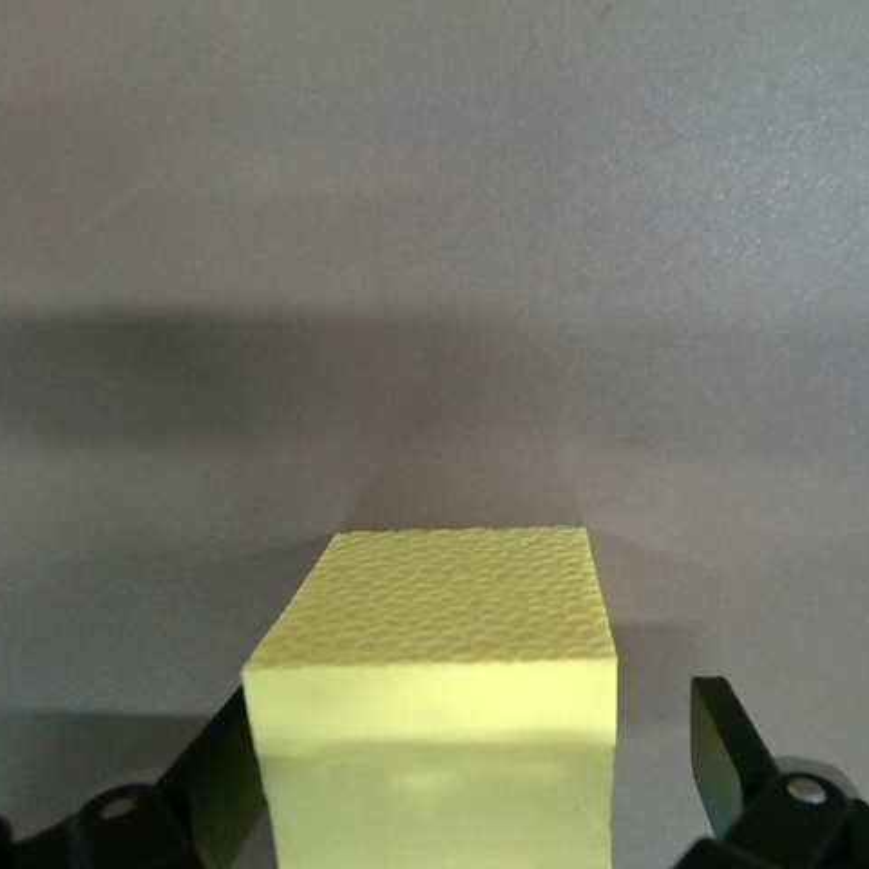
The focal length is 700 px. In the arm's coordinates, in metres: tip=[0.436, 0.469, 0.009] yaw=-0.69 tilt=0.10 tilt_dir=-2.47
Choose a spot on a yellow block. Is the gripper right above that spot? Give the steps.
Yellow block: pixel (429, 687)
Going straight down, the gripper lands at: (486, 692)
Offset right in the image ≈ -0.005 m
Offset up in the image ≈ 0.031 m
Image right, in the arm's axes = (cos(yaw), sin(yaw)) = (cos(-0.69), sin(-0.69)) = (0.771, -0.637)
Image up, in the arm's axes = (-sin(yaw), cos(yaw)) = (0.637, 0.771)
Move = offset right × image right + offset up × image up = -0.005 × (0.771, -0.637) + 0.031 × (0.637, 0.771) = (0.016, 0.027) m
Target = tip + move = (0.436, 0.469) + (0.016, 0.027) = (0.452, 0.496) m
Distance to move = √(0.016² + 0.027²) = 0.031 m
Lined up (within 0.02 m)? 0.031 ≥ 0.02, so no
